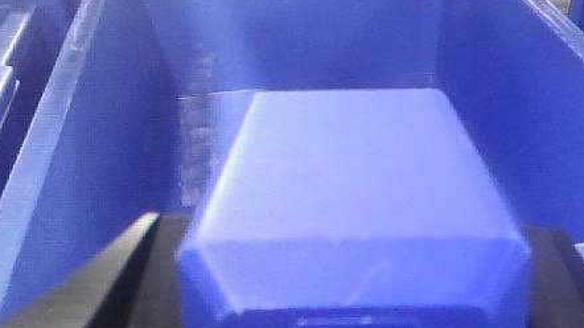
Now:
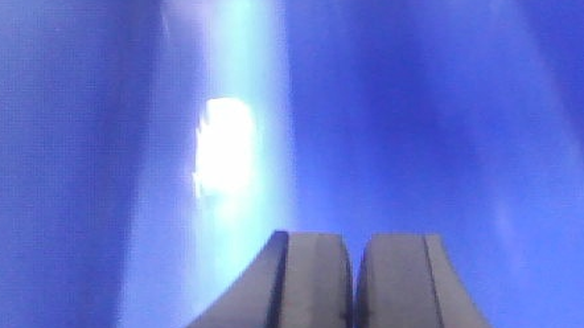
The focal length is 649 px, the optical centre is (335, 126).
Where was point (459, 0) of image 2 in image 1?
[399, 83]
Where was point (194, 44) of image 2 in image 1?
[206, 124]
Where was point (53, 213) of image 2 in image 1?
[120, 210]
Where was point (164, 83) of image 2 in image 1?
[185, 150]
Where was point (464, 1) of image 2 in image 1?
[403, 84]
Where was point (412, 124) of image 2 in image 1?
hidden
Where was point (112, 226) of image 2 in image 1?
hidden
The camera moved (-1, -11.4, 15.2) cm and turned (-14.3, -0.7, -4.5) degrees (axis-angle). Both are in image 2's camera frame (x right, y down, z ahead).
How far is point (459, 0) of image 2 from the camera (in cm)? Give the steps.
Match in image 1: (399, 83)
Lens distortion: small
With the camera's turn undone = (399, 83) rotated by (14.3, 0.7, 4.5) degrees = (420, -80)
Parallax in y = -80 - 0 = -80 px
Pixels from centre = -80 - 126 = -206 px
Depth = (focal length * move down - pixels from centre * move ahead) / parallax = (649 * (-11.4) - (-206) * 15.2) / (-80) = (-7398.6 - (-3131.2)) / (-80) = -4267.4 / (-80) = 53.3 cm
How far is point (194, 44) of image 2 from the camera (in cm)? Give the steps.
Match in image 1: (206, 124)
Lens distortion: small
With the camera's turn undone = (206, 124) rotated by (14.3, 0.7, 4.5) degrees = (217, -52)
Parallax in y = -52 - 44 = -96 px
Pixels from centre = -52 - 126 = -178 px
Depth = (focal length * move down - pixels from centre * move ahead) / parallax = (649 * (-11.4) - (-178) * 15.2) / (-96) = (-7398.6 - (-2705.6)) / (-96) = -4693 / (-96) = 48.9 cm
